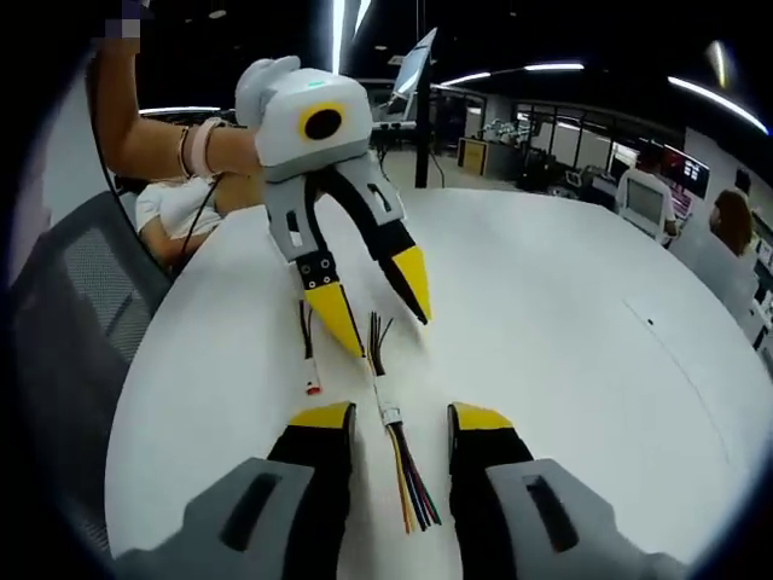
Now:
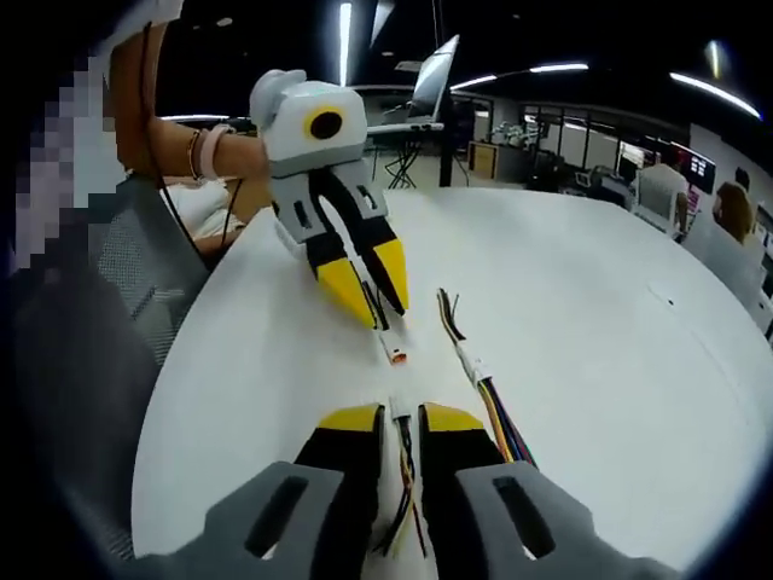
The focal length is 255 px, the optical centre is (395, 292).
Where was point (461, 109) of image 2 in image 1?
[454, 105]
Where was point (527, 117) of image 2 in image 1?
[519, 115]
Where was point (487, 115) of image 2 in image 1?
[479, 112]
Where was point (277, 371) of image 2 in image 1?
[217, 385]
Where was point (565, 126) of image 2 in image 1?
[558, 125]
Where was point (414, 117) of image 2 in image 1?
[391, 114]
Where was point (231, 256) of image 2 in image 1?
[197, 264]
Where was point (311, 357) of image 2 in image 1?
[245, 373]
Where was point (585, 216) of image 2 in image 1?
[565, 220]
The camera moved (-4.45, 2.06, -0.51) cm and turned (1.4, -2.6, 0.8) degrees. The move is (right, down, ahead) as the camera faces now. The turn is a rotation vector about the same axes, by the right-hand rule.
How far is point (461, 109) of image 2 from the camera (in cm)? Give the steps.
Match in image 1: (454, 105)
Lens distortion: too large to triangulate
Depth ≈ 387.7 cm
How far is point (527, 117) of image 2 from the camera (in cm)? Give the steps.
Match in image 1: (519, 115)
Lens distortion: too large to triangulate
Depth ≈ 363.8 cm
